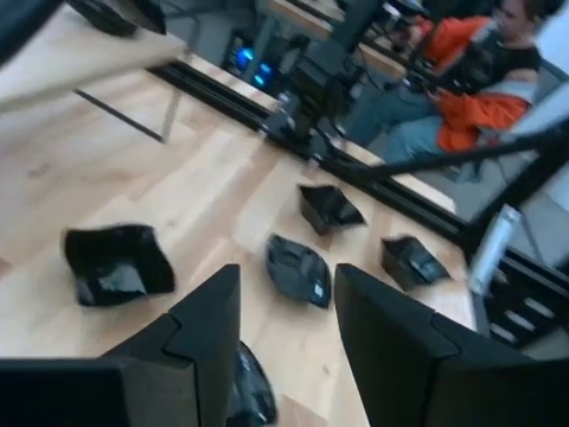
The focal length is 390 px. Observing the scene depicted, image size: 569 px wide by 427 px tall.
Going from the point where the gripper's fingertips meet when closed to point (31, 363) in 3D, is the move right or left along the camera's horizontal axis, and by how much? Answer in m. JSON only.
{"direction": "left", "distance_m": 0.025}

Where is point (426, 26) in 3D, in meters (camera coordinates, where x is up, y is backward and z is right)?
(0.973, -2.059, 0.734)

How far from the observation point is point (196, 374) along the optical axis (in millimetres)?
57

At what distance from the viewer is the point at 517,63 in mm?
1925

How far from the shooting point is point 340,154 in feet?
2.424

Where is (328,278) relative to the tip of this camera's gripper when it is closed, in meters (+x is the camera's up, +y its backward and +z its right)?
(-0.055, -0.343, 0.049)

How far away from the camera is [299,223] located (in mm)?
558

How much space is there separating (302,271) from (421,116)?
1.849 metres

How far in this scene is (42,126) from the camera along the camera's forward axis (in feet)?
1.537

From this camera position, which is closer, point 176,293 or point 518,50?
point 176,293

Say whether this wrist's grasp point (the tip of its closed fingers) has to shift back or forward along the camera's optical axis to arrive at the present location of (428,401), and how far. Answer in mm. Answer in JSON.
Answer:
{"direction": "back", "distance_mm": 48}

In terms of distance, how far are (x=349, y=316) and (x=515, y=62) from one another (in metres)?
2.244

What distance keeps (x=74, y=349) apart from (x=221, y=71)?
2.301 feet

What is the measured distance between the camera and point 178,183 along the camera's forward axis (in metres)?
0.505

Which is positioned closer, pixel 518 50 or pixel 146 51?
pixel 146 51

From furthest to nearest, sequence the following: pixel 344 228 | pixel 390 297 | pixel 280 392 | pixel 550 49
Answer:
pixel 550 49 > pixel 344 228 > pixel 280 392 > pixel 390 297

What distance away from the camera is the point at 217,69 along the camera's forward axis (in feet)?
2.792

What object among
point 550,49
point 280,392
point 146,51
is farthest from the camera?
point 550,49

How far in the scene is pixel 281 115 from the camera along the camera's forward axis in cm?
73.8

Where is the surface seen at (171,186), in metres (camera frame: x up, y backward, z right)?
(0.035, -0.495, -0.149)

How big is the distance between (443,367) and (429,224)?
699 millimetres

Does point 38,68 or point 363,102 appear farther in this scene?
point 363,102

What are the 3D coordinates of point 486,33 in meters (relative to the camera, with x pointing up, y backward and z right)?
(0.851, -1.891, 0.953)

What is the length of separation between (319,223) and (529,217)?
138.63 inches

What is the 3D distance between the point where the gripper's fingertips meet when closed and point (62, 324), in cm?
27.8

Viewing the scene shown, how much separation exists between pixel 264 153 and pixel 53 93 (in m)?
0.404

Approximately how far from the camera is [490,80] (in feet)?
6.210
